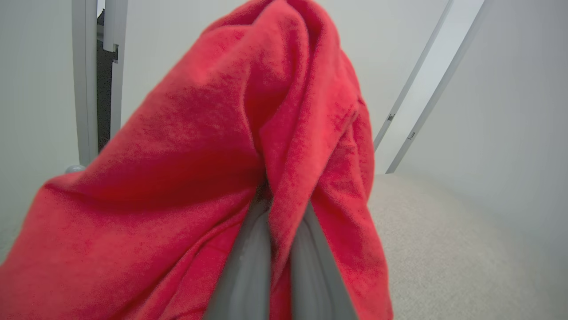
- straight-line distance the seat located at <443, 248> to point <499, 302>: 9.5 centimetres.
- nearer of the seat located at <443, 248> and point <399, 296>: Point <399, 296>.
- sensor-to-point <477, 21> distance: 68.0 centimetres.
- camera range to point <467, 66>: 71.0 centimetres.
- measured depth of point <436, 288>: 27.5 centimetres.
